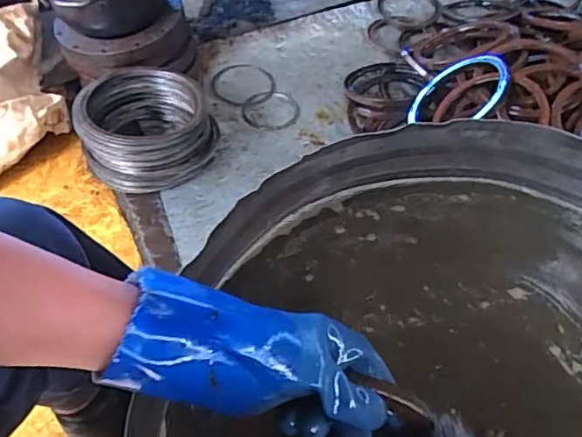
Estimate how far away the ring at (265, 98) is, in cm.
109.3
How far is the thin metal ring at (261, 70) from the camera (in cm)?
113.9
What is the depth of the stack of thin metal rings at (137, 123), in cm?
99.1
